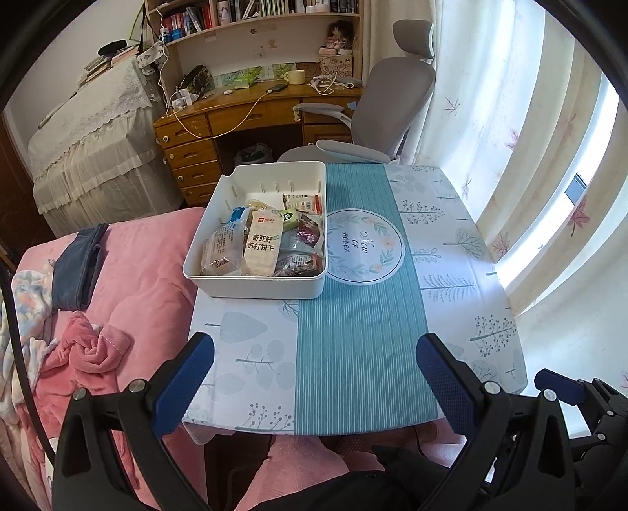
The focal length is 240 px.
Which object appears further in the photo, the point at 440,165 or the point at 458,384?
the point at 440,165

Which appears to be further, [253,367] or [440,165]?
[440,165]

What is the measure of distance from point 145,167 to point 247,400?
1407 millimetres

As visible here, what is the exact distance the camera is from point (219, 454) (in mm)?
750

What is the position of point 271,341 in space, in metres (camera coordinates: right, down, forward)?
(-0.069, 0.124, 0.385)

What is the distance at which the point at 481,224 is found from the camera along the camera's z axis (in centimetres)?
49.2

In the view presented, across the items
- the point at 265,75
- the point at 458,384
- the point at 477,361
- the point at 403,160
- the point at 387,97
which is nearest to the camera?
the point at 458,384

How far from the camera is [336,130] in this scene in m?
1.121

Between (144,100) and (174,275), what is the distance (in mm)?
1158

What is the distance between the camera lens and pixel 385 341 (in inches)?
14.83

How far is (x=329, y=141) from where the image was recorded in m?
0.617

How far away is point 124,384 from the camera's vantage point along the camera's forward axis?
0.432 meters

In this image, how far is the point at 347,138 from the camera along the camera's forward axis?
1.161 m

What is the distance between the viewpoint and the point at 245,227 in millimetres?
422

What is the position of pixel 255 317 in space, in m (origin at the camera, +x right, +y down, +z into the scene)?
(-0.100, 0.089, 0.409)

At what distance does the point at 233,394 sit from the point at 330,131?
1.227 metres

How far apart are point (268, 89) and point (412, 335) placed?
1.272 meters

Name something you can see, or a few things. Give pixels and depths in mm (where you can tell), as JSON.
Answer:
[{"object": "pink bed", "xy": [130, 275], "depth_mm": 629}, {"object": "grey office chair", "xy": [385, 102], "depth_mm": 720}, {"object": "white plastic bin", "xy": [220, 284], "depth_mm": 378}, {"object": "clear-wrapped cake", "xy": [221, 251]}, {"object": "tall beige cracker pack", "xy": [261, 244], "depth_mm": 389}]
